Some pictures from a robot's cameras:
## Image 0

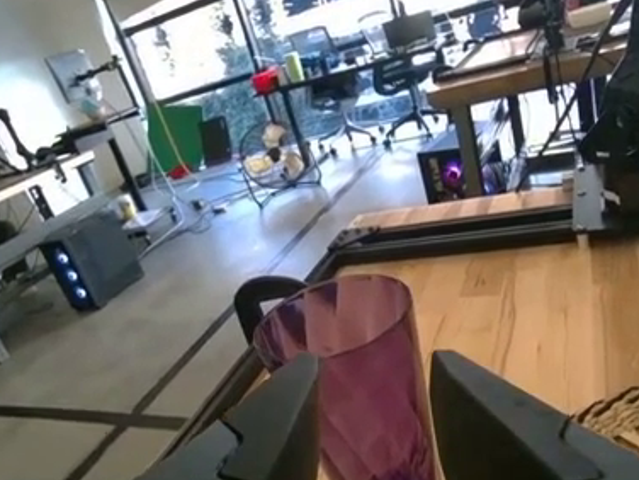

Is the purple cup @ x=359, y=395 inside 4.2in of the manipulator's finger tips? No
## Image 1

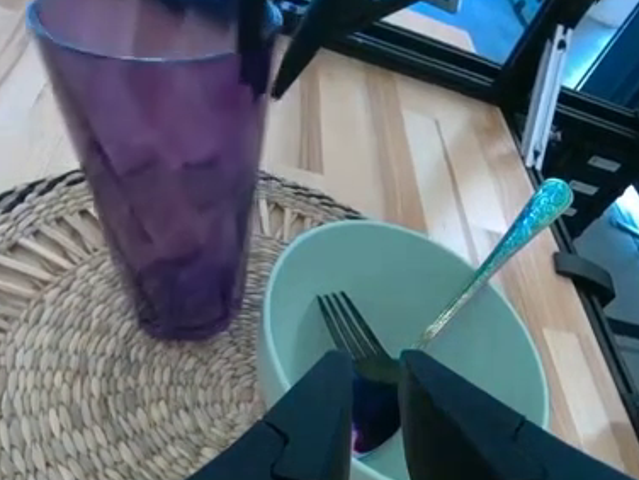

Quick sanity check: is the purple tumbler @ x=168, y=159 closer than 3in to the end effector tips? No
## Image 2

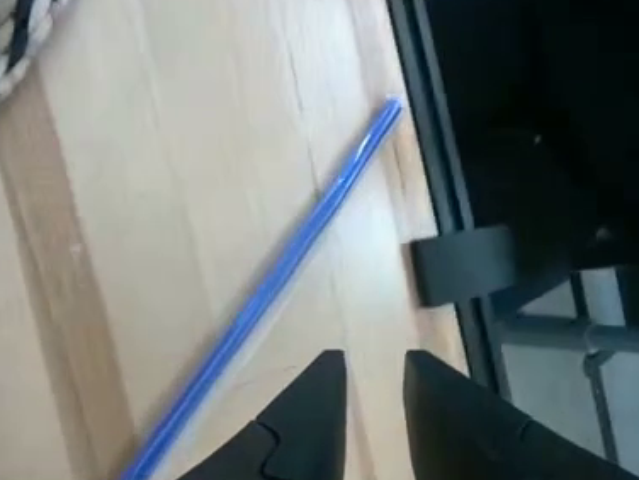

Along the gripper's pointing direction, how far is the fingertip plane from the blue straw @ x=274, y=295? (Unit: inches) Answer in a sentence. The blue straw @ x=274, y=295 is 2.5in ahead.
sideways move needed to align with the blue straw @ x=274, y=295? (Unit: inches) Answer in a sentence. That's 1.1in left.
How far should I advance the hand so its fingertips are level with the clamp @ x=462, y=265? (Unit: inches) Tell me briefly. About 4.1in along the axis.
